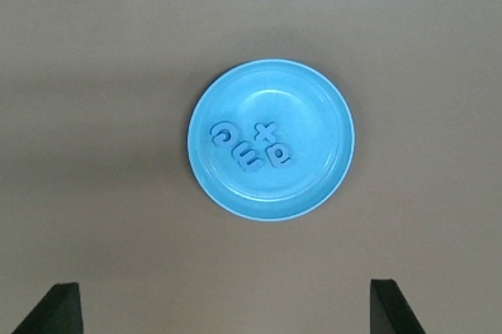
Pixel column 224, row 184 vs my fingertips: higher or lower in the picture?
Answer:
Higher
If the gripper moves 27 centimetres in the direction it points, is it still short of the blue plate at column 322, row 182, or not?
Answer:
Yes
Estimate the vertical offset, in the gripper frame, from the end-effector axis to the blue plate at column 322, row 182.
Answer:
7.8 centimetres down
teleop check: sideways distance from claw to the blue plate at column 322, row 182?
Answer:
9.4 centimetres right
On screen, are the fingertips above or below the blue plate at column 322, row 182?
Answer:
Below
